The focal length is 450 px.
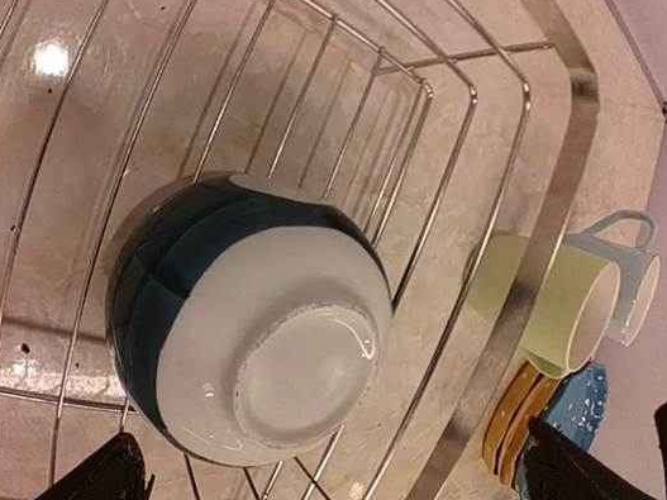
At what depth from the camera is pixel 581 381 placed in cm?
46.3

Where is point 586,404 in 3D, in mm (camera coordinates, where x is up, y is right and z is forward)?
(-204, 332, 500)

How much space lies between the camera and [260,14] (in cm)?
18.2

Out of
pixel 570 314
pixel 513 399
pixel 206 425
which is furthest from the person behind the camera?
pixel 513 399

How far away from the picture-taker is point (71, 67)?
0.474 feet

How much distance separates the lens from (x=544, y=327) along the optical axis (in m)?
0.27

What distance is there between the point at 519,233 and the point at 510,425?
0.21 meters

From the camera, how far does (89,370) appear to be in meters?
0.18

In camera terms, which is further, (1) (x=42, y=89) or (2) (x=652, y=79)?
(2) (x=652, y=79)

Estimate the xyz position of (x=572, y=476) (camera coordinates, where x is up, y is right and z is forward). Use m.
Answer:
(-0.045, 0.047, 0.072)

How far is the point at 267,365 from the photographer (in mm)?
128

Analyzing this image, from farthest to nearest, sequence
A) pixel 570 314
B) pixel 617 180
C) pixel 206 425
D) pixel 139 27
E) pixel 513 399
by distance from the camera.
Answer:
pixel 617 180 → pixel 513 399 → pixel 570 314 → pixel 139 27 → pixel 206 425

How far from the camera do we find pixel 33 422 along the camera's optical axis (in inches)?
6.81

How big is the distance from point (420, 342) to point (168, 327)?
0.24 m

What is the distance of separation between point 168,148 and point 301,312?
100mm

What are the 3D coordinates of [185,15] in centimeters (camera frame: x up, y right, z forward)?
(9.9, -6.2, 16.4)

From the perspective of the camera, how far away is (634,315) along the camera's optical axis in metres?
0.34

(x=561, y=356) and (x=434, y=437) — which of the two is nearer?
(x=561, y=356)

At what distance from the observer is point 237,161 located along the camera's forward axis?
0.20 m

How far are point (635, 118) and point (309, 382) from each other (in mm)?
578

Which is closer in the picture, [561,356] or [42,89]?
[42,89]

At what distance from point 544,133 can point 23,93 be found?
370 millimetres

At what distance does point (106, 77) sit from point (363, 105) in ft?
0.43
